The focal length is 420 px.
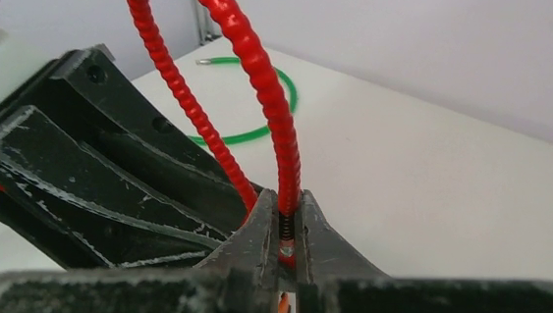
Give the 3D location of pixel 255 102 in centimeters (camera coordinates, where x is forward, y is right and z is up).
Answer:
(77.1, -3.7, 9.9)

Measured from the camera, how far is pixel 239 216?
177 mm

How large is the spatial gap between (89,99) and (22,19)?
0.69 m

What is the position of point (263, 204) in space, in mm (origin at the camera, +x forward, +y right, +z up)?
(126, -4, -14)

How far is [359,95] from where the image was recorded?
2.544ft

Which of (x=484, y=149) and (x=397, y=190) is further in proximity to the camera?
(x=484, y=149)

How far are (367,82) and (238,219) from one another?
2.231ft

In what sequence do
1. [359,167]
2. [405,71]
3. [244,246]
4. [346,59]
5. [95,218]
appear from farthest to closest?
[346,59] > [405,71] > [359,167] > [95,218] > [244,246]

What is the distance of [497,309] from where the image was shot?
3.2 centimetres

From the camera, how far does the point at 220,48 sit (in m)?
0.95

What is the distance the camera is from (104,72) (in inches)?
6.67

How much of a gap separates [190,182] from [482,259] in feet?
1.42

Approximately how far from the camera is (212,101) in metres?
0.78

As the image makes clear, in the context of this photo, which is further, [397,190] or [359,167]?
[359,167]

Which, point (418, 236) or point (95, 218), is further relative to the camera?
point (418, 236)

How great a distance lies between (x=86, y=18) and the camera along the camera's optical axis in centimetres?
80.8

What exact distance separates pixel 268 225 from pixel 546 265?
49.7 cm

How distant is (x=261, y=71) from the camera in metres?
0.09

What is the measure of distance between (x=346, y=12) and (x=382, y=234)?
1.448 ft

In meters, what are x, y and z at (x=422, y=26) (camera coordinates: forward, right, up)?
(0.694, 0.245, 0.217)

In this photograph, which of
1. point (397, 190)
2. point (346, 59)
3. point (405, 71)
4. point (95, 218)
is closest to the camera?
point (95, 218)

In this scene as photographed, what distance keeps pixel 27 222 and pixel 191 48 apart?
3.047 ft

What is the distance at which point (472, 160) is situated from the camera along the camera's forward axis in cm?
62.4
